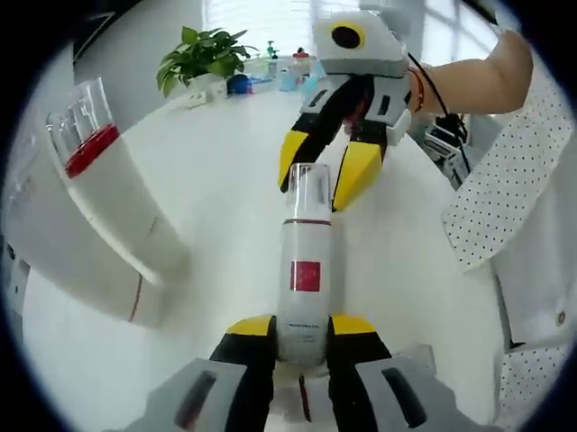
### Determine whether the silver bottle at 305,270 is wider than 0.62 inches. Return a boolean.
True

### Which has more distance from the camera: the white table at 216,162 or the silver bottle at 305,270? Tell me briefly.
The white table is deeper.

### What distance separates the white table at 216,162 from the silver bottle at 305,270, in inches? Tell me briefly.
Roughly 8.6 inches in a straight line.

